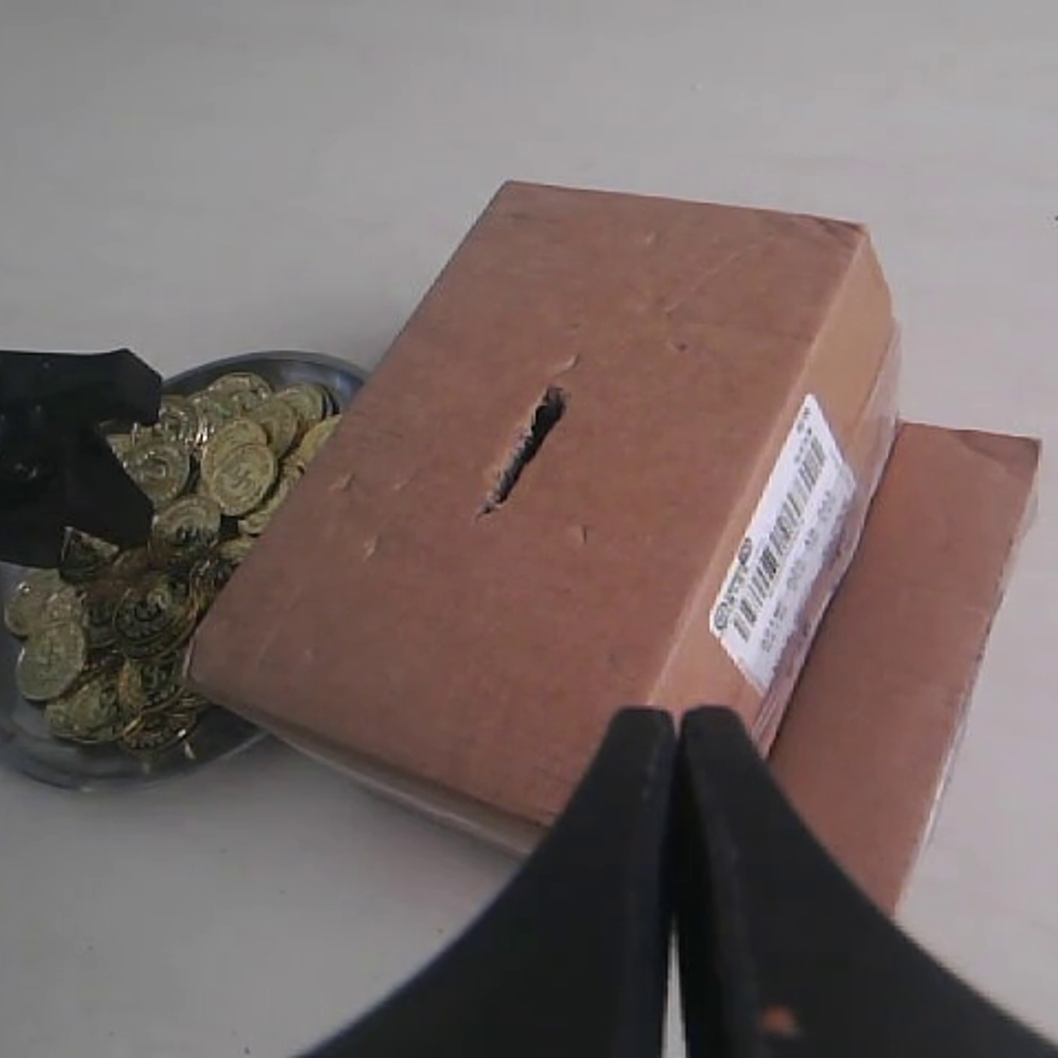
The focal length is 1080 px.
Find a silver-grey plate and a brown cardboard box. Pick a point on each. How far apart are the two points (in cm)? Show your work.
Silver-grey plate: pixel (9, 726), depth ≈ 42.2 cm
Brown cardboard box: pixel (538, 534), depth ≈ 28.8 cm
Offset in the image plane ≈ 23.3 cm
Depth offset = 42.2 − 28.8 = 13.4 cm
Straight-line distance = √(offset in the image plane² + depth offset²) = √(23.3² + 13.4²) = 26.9 cm
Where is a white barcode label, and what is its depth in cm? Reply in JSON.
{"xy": [794, 527], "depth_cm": 30.5}
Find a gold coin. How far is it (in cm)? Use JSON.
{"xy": [54, 651], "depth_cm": 44.2}
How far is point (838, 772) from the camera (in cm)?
33.9
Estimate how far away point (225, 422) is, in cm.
48.5
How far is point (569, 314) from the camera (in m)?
0.33
